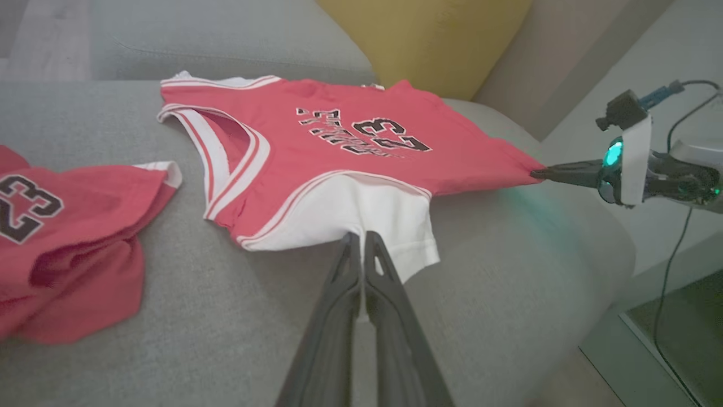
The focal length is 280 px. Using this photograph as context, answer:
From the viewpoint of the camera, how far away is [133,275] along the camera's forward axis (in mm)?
171

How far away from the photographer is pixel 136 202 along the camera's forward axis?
194 millimetres

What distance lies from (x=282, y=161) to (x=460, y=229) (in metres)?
0.213

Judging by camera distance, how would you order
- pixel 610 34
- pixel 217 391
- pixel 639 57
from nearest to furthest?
pixel 217 391 → pixel 610 34 → pixel 639 57

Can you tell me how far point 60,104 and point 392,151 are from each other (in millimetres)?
339

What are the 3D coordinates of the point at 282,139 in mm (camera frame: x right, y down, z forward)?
(-80, -77, 280)

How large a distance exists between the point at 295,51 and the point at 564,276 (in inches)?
24.43

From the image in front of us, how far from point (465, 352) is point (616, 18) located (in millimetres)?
812

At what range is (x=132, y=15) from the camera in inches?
17.47

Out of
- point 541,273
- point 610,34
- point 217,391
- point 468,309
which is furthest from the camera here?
point 610,34

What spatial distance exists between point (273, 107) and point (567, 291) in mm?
447

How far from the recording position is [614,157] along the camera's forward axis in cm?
29.8

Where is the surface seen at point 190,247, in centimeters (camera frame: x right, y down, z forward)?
(-12.8, 2.4, 20.4)

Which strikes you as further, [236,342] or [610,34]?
[610,34]

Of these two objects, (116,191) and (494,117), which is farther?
(494,117)

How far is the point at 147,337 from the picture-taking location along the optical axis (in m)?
0.164

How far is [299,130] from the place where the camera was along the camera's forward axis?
1.004 feet

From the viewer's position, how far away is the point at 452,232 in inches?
12.51

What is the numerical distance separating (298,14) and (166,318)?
0.748 metres

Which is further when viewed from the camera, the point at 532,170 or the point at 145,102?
the point at 532,170

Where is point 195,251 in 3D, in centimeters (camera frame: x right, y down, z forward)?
(-12.4, 2.7, 20.3)

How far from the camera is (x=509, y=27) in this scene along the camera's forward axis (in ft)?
2.227

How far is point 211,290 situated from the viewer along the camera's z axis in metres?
0.193
